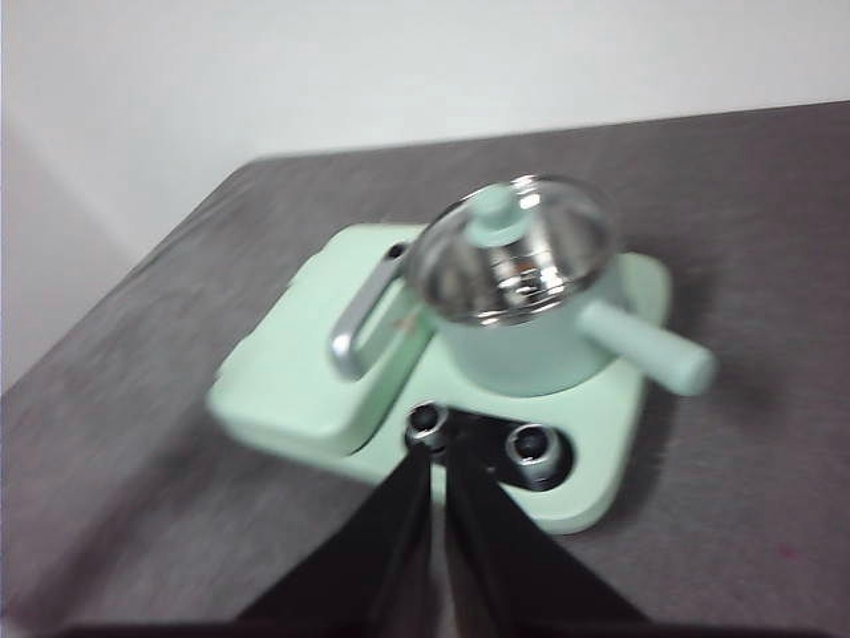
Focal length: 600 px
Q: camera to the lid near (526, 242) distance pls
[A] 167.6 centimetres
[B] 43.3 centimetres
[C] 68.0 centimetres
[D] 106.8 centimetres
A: B
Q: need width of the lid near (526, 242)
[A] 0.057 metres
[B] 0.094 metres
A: B
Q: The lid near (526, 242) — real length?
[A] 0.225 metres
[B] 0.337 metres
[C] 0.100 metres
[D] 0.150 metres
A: D
